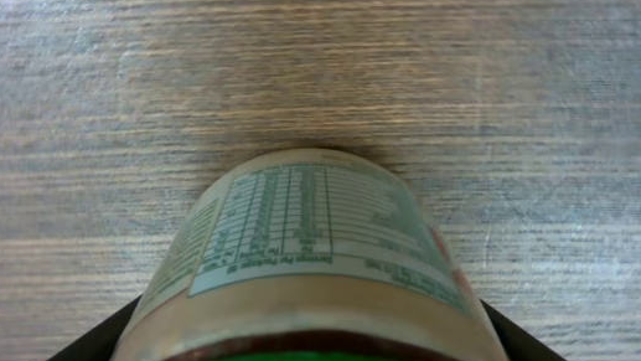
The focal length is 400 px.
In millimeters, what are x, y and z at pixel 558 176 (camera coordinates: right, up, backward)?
(60, 1, -103)

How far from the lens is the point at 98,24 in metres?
0.086

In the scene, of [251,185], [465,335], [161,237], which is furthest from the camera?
[161,237]

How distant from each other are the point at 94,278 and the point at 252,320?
0.274ft

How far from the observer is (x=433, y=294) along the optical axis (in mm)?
65

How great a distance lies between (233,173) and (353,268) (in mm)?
45

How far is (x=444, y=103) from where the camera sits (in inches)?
3.72

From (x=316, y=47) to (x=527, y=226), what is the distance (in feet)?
0.240

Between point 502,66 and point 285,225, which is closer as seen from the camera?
point 285,225

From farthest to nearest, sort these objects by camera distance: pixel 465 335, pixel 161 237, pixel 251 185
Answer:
pixel 161 237, pixel 251 185, pixel 465 335

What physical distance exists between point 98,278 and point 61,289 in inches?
0.51

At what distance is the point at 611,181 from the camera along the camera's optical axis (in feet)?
0.340

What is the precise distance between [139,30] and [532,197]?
10.4 cm

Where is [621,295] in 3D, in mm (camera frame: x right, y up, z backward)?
(88, -33, -119)

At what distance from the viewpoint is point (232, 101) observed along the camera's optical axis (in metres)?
0.094

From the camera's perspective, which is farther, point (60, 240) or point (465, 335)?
point (60, 240)

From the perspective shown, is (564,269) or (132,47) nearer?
(132,47)

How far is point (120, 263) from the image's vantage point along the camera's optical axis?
4.48 inches

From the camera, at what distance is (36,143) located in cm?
9.8

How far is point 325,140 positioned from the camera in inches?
3.86

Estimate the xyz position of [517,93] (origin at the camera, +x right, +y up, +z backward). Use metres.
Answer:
(0.046, 0.020, -0.094)

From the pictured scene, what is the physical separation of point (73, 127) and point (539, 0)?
0.111 metres

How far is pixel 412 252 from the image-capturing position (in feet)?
0.235
